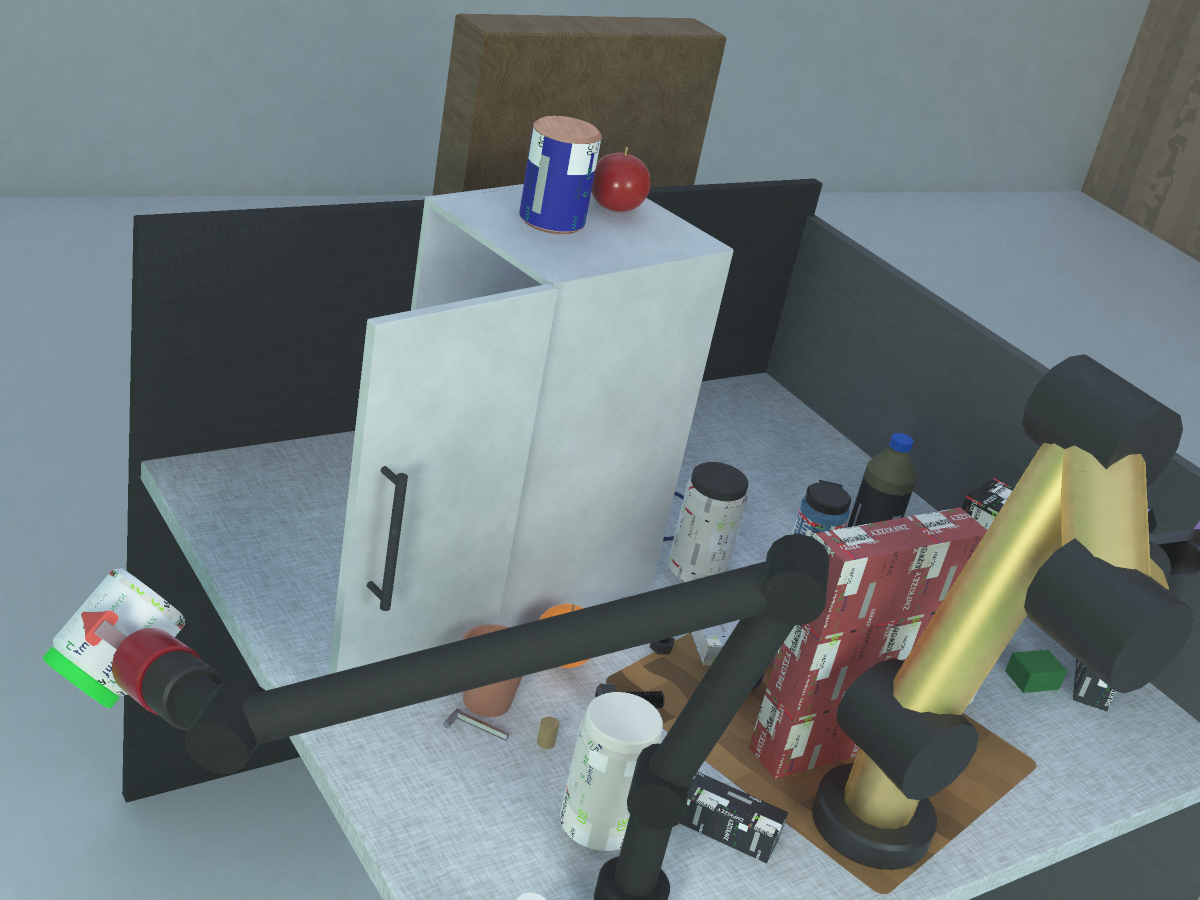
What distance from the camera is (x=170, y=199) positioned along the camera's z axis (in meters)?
4.137

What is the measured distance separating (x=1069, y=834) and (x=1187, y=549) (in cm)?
39.8

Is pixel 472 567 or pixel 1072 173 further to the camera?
pixel 1072 173

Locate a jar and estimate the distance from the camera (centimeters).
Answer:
(99, 657), 135.5 centimeters

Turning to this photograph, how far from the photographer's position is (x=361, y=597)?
4.991 ft

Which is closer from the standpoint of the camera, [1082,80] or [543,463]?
[543,463]

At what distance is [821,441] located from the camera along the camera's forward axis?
2.308 meters

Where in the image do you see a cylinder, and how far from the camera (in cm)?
[548,732], 158.5 cm

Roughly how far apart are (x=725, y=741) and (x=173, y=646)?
2.134 ft

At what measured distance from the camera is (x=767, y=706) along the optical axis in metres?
1.616

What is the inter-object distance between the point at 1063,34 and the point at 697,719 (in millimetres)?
4609

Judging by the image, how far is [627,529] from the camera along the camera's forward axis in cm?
179.4

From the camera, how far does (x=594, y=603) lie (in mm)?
1828

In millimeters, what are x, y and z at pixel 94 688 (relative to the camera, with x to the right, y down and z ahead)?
(-465, 219, 1357)

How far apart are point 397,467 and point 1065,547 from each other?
637 millimetres

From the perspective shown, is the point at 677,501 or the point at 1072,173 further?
the point at 1072,173

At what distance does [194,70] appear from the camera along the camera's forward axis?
3997mm

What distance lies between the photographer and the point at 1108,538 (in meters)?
1.317

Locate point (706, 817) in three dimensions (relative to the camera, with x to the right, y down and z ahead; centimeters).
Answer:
(11.0, 37.8, 151.8)
